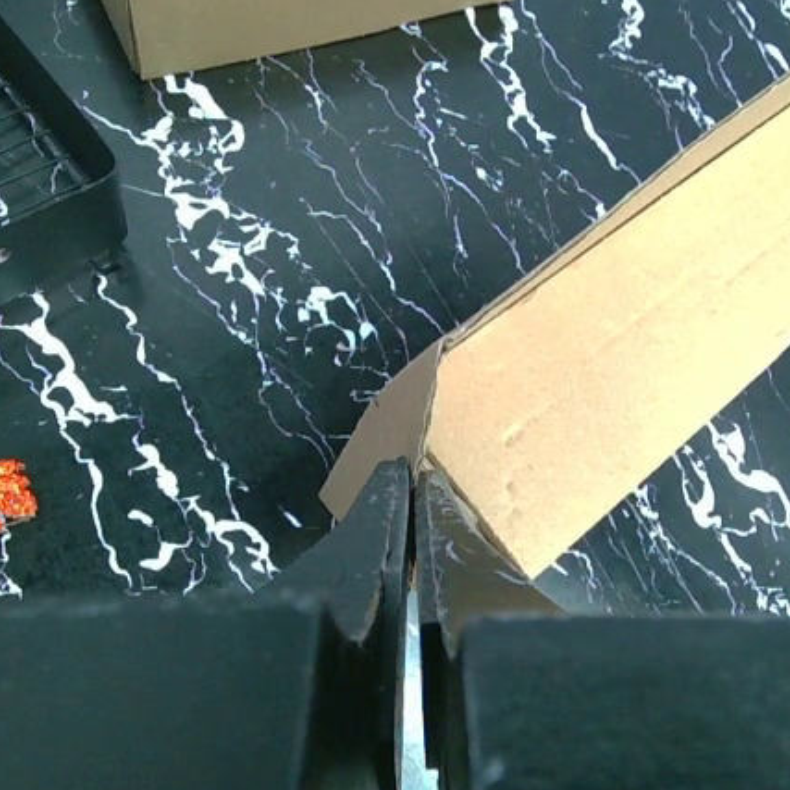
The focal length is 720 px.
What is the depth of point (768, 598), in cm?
40.6
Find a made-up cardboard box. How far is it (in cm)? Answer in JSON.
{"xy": [578, 382], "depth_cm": 19.6}
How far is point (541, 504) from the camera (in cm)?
18.6
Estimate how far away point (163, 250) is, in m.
0.37
